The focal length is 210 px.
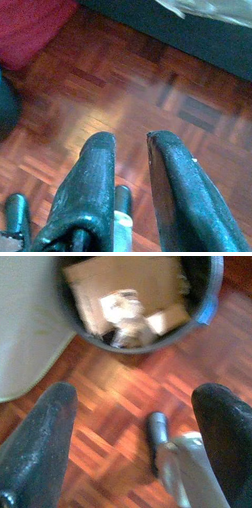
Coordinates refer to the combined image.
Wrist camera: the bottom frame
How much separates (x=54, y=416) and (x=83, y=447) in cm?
63.9

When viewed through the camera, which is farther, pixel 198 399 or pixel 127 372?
pixel 127 372

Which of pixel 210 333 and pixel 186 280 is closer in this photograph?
pixel 186 280

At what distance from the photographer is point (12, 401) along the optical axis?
0.688m

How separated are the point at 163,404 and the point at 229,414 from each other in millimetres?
569

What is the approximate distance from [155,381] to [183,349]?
0.125 metres

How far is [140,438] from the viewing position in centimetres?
64.5

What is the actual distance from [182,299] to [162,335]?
0.088m

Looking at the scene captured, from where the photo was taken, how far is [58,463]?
0.232 ft

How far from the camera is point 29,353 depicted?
1.803 ft

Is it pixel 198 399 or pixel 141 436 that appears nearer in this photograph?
pixel 198 399

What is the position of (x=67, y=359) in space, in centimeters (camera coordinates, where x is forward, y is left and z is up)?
(65.5, 18.2, 7.0)

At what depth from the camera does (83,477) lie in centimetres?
67.2

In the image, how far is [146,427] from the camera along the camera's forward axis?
0.639 meters

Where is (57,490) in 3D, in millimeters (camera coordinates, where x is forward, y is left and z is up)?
(72, 24, -37)

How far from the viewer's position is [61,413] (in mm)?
72

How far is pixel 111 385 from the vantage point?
64.9 centimetres

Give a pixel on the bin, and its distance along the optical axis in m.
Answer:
(208, 300), 0.386 m
